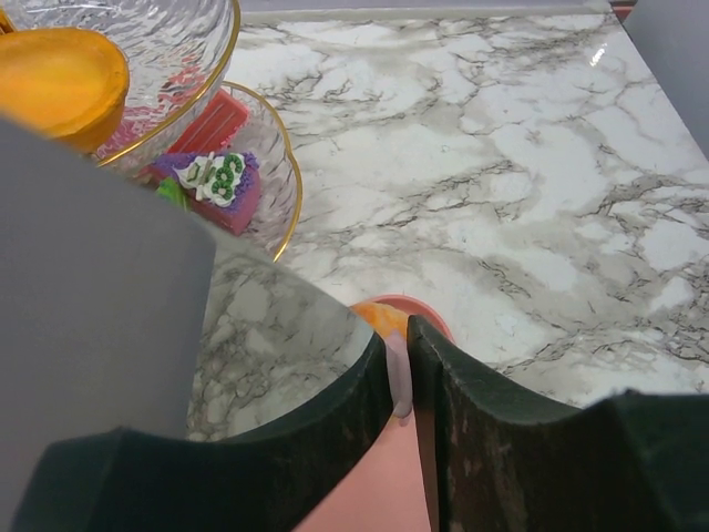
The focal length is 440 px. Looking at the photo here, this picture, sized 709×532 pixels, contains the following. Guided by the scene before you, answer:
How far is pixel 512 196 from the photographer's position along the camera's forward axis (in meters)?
0.330

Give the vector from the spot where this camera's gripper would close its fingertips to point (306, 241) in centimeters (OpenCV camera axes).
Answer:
(-3.0, -3.9, 15.2)

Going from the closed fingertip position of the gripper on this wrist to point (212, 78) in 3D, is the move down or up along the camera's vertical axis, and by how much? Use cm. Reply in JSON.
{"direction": "up", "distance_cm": 9.3}

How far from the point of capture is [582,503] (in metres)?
0.038

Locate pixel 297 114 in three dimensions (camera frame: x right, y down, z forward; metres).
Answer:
(-0.050, -0.127, 0.355)

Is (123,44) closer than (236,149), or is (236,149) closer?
(123,44)

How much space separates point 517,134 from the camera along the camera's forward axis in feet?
1.181

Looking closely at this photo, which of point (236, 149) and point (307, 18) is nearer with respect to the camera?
point (236, 149)

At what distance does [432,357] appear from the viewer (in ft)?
0.334

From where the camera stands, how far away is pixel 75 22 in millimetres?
221

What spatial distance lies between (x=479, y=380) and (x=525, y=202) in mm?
272

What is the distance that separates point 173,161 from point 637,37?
497mm

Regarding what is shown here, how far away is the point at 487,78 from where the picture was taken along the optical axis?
39.0 cm

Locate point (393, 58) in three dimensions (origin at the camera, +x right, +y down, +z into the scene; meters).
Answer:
(0.033, -0.192, 0.394)

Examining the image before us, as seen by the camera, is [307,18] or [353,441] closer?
[353,441]

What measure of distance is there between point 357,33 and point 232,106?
0.186 m

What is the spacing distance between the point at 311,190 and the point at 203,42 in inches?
5.08

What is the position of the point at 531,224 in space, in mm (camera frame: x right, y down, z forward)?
(128, -33, 319)

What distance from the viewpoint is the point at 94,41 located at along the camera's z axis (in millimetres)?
179

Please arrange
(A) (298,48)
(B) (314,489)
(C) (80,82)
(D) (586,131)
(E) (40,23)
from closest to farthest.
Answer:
1. (B) (314,489)
2. (C) (80,82)
3. (E) (40,23)
4. (D) (586,131)
5. (A) (298,48)

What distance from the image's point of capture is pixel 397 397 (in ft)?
0.430

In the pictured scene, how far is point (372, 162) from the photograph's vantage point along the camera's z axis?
13.26 inches

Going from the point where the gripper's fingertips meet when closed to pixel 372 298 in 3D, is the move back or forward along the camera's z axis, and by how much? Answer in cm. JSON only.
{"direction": "forward", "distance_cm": 12.6}

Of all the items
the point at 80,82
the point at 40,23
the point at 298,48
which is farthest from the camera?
the point at 298,48

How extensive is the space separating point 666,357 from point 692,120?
255 millimetres

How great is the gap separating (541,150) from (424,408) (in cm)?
31.2

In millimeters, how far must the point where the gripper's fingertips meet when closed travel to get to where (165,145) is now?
98
